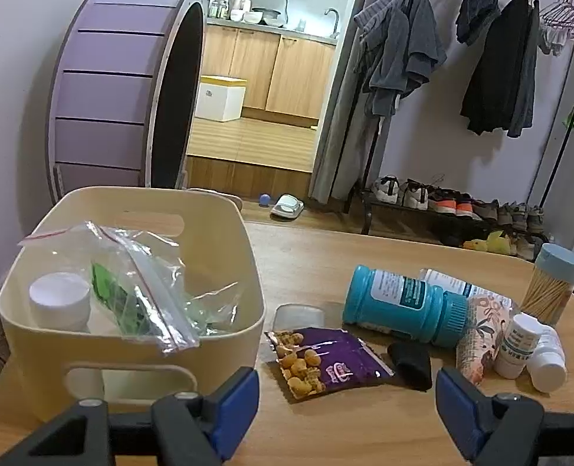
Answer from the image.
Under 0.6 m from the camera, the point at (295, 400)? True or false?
true
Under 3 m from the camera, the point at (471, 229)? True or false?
true
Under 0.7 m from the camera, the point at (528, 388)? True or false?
true
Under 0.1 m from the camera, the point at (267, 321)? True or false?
false
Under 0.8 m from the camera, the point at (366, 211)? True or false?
false
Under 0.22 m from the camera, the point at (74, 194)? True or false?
false
